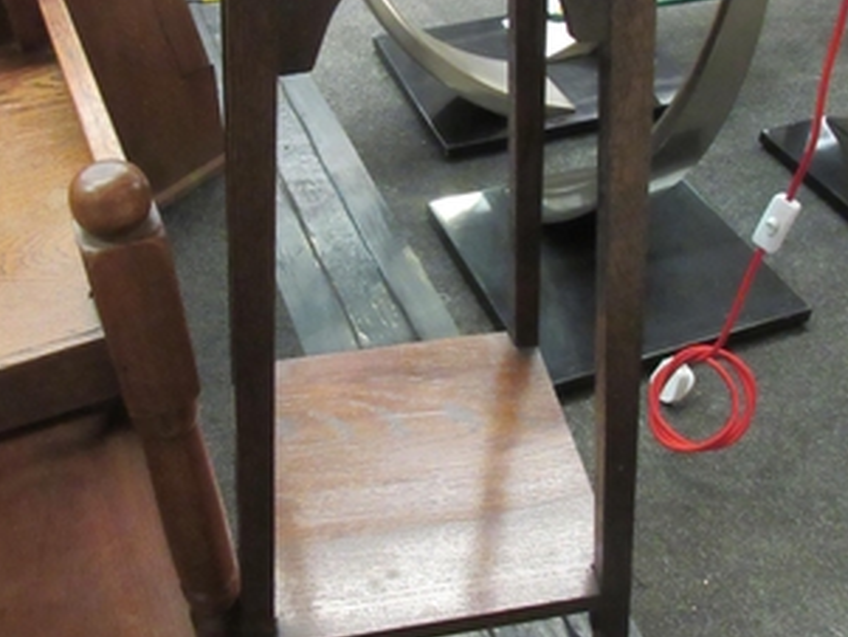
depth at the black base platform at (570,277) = 131.0 cm
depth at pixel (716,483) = 113.8 cm
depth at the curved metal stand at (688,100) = 125.4 cm
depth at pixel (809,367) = 124.6 cm
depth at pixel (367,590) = 84.5 cm
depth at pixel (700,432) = 118.2 cm
